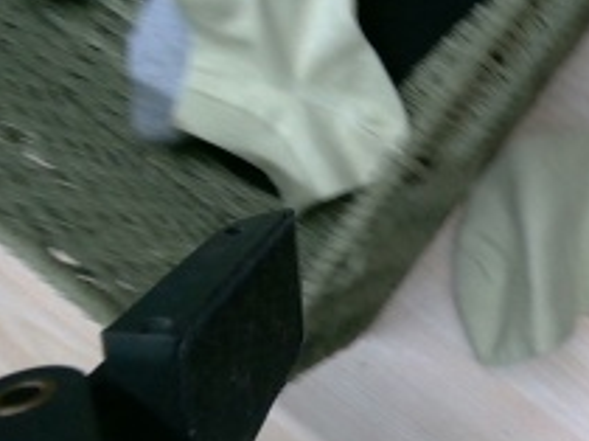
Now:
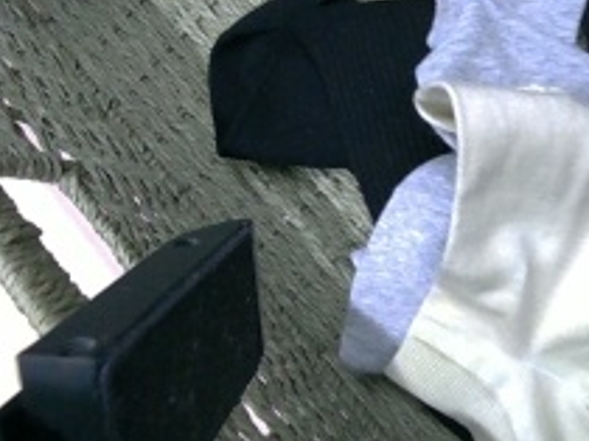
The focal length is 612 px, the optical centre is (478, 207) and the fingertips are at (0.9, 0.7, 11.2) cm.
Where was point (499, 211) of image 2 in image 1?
out of view
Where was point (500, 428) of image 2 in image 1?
[285, 158]
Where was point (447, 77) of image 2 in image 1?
out of view
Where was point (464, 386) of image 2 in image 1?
[243, 124]
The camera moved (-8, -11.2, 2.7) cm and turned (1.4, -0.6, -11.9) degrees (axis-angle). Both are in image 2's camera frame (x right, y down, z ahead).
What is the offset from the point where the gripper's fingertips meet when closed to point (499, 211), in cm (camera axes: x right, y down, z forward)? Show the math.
Match in image 1: out of view, so can't triangulate
Depth by eye ≈ 19.3 cm
Right of the camera = (x − centre x) × depth / focal length = (499 − 478) × 19.3 / 612 = 0.7 cm
Down from the camera = (y − centre y) × depth / focal length = (211 − 207) × 19.3 / 612 = 0.1 cm
From the fingertips = (right, down, depth) − fingertips = (0.7, 0.1, 19.3) − (0.9, 0.7, 11.2) = (-0.2, -0.6, 8.1) cm
Would closing now pinch that exact spot? no
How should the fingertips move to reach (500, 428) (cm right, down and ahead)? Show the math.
Match in image 1: (285, 158)
Lens distortion: small
Without the rotation = (285, 158) rotated by (-1.4, 0.6, 11.9) degrees = (305, 135)
Shift in y = 135 − 428 = -293 px
Pixels from centre = 135 − 207 = -72 px
Depth = (focal length × move down − pixels from centre × move ahead) / shift = (612 × (-11.2) − (-72) × 2.7) / (-293) = (-6854.4 − (-194.4)) / (-293) = -6660 / (-293) = 22.7 cm
Right of the camera = (x − centre x) × depth / focal length = (500 − 478) × 22.7 / 612 = 0.8 cm
Down from the camera = (y − centre y) × depth / focal length = (428 − 207) × 22.7 / 612 = 8.2 cm
From the fingertips = (right, down, depth) − fingertips = (0.8, 8.2, 22.7) − (0.9, 0.7, 11.2) = (-0.1, 7.5, 11.5) cm
Would closing now pinch that exact spot? no
